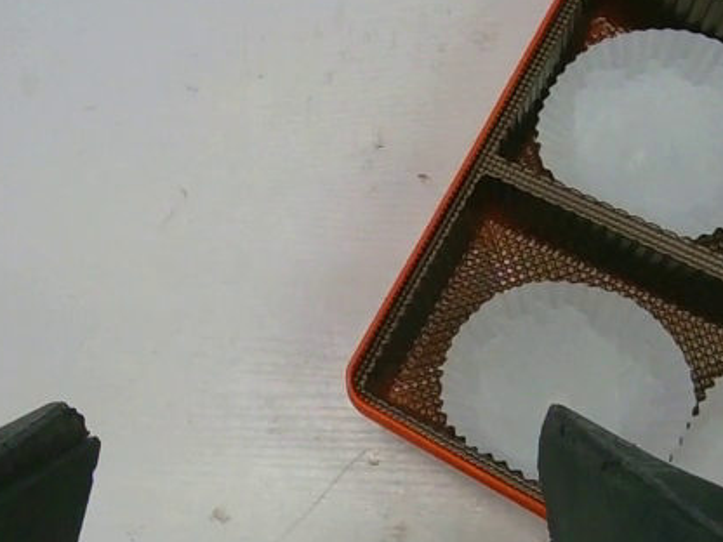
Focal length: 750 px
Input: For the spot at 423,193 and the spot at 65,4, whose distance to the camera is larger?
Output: The spot at 65,4
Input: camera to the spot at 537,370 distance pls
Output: Around 0.308m
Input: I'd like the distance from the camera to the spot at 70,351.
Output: Around 0.351m
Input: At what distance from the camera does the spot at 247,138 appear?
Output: Around 0.369m
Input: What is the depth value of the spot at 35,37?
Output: Around 0.406m
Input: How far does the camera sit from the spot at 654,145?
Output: Around 0.328m
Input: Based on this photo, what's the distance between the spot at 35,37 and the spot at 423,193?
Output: Around 0.230m
